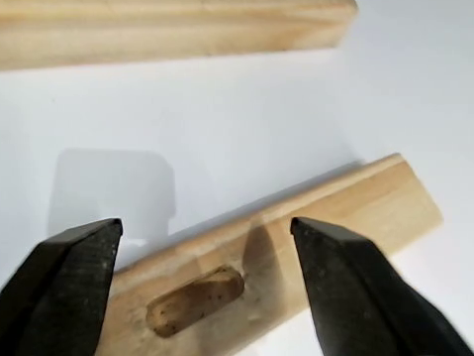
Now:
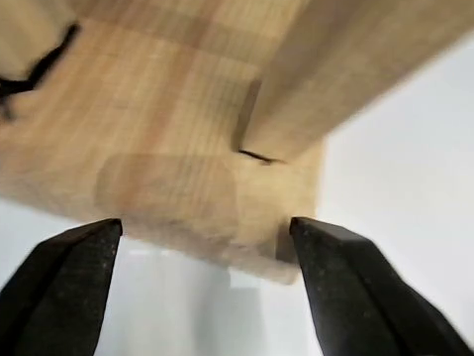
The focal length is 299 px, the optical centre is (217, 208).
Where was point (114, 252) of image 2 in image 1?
on the gripper
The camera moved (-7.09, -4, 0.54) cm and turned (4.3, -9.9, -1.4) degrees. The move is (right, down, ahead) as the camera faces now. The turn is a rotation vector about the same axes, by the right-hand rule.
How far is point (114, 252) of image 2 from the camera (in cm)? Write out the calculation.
Same point in image 1: it moves with the camera, so can't triangulate
Depth ≈ 9.2 cm
